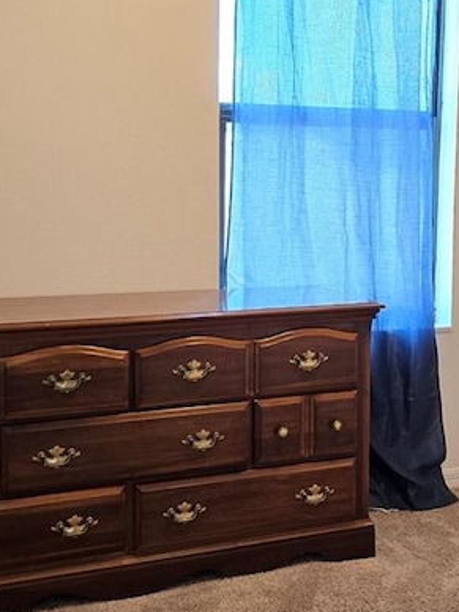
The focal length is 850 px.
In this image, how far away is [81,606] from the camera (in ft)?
7.49

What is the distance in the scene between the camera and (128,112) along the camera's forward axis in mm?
2615

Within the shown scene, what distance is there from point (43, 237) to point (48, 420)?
620mm

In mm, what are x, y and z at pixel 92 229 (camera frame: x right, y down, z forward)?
(-419, -238, 2624)

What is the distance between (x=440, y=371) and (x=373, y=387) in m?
0.31

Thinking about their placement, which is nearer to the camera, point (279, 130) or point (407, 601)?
point (407, 601)

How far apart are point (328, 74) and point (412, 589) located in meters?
1.60

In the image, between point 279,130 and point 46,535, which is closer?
point 46,535

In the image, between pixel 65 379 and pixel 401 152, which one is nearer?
pixel 65 379

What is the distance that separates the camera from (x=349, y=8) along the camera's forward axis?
107 inches

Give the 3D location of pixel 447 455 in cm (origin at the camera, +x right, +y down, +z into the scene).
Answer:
(80, 54, 309)

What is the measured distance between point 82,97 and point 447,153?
130 cm

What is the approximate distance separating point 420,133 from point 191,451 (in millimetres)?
1338

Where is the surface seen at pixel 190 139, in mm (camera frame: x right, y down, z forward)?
(-124, -532, 2688)

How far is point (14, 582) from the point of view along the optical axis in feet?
7.29

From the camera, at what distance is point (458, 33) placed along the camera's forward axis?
2.91 meters

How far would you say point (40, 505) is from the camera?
2238mm

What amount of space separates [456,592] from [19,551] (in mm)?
1171

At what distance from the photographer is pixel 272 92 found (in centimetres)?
270

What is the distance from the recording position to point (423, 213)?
2.87m

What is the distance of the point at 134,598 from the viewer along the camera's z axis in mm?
2327
